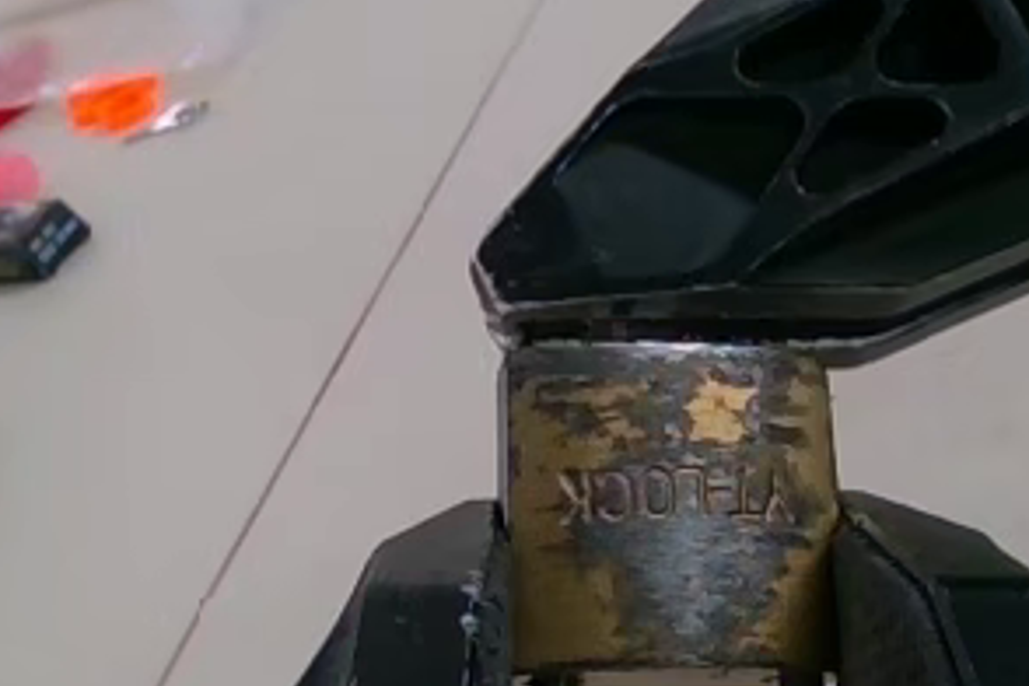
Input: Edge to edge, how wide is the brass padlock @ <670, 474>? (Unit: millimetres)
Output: 23 millimetres or so.
